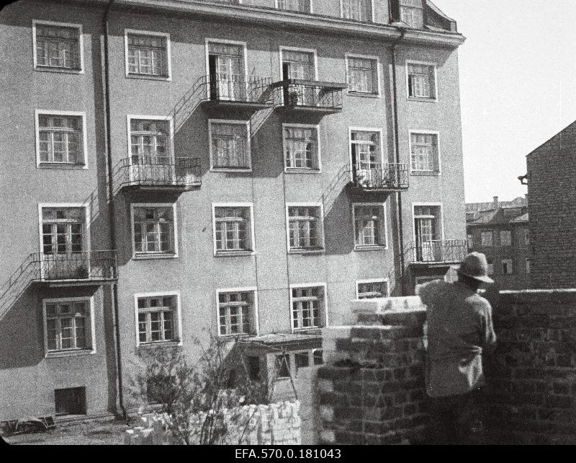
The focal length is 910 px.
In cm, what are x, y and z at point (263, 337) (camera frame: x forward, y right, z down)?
(3212, -85, 372)

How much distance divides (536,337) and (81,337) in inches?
916

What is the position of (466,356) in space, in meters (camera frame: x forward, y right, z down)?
(7.02, 1.37, 0.96)

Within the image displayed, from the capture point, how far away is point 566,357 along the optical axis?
7430 mm

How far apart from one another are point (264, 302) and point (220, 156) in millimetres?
5462

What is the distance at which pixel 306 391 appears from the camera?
714cm

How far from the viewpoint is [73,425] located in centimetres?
2791

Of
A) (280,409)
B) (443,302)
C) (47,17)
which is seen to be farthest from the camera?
(47,17)

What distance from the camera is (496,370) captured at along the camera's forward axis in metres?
7.73

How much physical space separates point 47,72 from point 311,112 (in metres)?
10.0

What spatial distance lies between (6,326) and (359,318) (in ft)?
74.8

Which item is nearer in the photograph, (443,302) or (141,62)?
(443,302)

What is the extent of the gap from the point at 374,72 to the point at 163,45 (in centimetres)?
941

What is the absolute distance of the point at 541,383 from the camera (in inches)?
296

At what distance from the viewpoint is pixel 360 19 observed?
36.2 m

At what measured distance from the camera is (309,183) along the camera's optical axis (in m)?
34.6

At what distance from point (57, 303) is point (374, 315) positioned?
23.1m

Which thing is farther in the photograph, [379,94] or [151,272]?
[379,94]

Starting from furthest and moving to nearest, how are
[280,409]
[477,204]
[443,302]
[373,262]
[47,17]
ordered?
[477,204]
[373,262]
[47,17]
[280,409]
[443,302]

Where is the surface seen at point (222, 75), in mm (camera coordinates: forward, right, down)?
(32500, -2324, -5559)

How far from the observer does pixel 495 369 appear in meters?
7.74

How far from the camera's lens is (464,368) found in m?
7.00

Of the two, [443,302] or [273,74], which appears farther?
[273,74]
